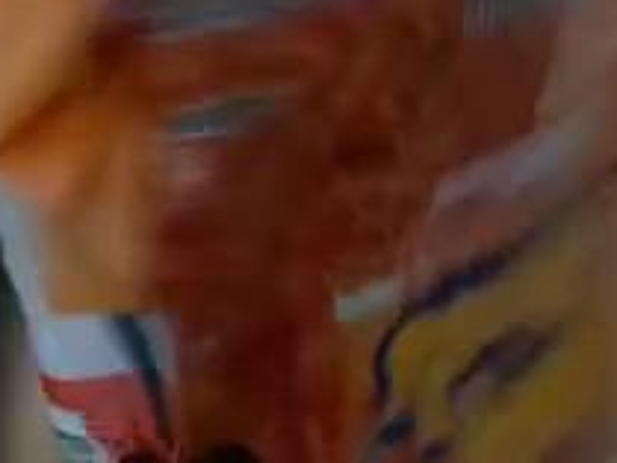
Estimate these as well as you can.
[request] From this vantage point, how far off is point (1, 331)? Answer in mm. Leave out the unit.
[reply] 471
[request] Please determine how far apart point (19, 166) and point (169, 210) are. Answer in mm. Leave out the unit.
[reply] 18
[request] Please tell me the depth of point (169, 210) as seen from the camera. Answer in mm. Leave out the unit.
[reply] 108
